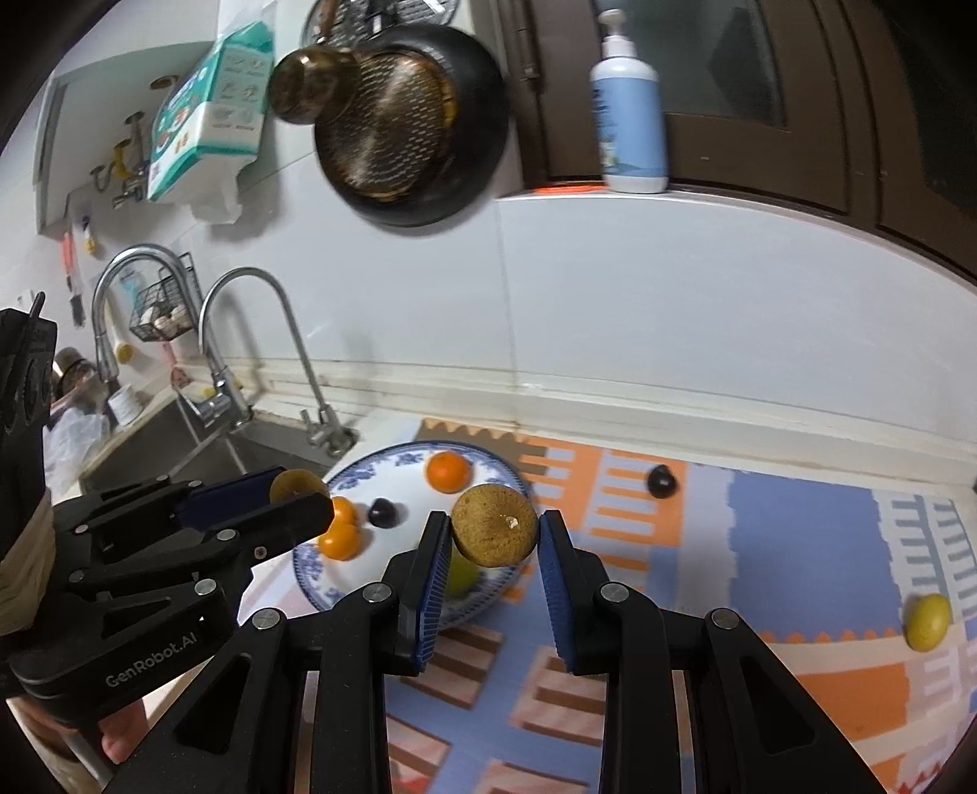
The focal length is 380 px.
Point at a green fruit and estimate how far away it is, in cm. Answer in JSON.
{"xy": [463, 575], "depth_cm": 23.8}
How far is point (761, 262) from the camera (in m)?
0.24
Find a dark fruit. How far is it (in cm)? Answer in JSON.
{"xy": [381, 513], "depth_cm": 31.0}
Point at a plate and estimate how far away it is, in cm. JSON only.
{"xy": [391, 473], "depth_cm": 37.3}
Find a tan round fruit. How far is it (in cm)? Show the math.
Pixel: (493, 522)
Opposite edges: (453, 530), (537, 518)
Span in the image = sqrt((537 - 453)^2 + (530 - 518)^2) = 85 px
Real span ≈ 2.7 cm
Distance = focal length * real span / span in the image = 380 * 2.7 / 85 = 12.1 cm
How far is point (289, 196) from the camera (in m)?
0.37
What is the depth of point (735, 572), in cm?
23.1
